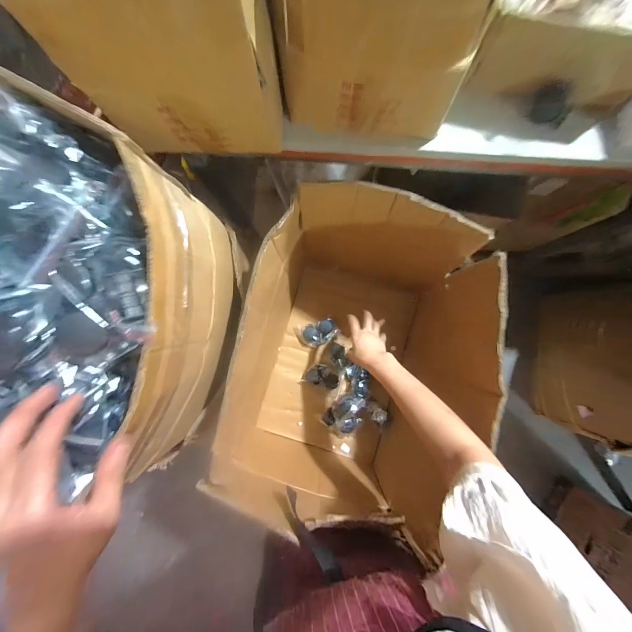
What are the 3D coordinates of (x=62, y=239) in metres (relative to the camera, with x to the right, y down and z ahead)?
(-0.220, -0.066, 0.247)

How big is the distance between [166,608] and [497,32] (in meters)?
2.108

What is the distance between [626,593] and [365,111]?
5.158 ft

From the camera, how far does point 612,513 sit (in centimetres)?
98.2

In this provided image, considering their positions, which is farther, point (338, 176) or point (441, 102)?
point (338, 176)

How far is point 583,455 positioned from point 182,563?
187.8 centimetres

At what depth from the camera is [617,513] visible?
986 mm

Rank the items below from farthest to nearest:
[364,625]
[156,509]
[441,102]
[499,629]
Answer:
[156,509], [441,102], [364,625], [499,629]

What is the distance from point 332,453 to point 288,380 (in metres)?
0.243

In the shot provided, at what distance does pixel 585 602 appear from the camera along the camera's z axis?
20.1 centimetres

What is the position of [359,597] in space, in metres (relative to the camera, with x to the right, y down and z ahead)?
(0.041, 0.266, 0.270)

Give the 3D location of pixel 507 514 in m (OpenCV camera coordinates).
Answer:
(0.186, 0.192, 0.277)

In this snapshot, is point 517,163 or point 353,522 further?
point 517,163

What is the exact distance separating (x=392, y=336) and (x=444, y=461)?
504 mm

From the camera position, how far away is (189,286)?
13.17 inches

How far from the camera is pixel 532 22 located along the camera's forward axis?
0.376 meters

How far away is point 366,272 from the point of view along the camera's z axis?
910 mm

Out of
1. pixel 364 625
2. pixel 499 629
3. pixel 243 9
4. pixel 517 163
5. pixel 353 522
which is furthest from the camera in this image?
pixel 517 163

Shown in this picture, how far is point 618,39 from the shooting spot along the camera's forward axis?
36.7 centimetres

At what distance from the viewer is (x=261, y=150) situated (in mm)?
455

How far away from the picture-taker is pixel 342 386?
84.8 centimetres

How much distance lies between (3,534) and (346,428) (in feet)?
2.227

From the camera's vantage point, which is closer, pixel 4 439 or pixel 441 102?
pixel 4 439
